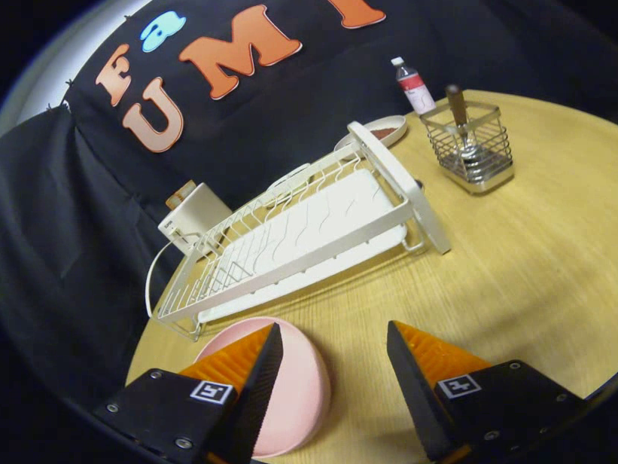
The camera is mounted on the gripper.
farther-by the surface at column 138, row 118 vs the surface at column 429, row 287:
50 centimeters
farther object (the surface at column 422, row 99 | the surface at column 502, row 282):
the surface at column 422, row 99
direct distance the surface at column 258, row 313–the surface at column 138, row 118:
96 centimeters
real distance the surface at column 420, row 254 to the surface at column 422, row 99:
47 centimeters
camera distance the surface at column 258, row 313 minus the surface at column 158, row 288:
-56 centimeters
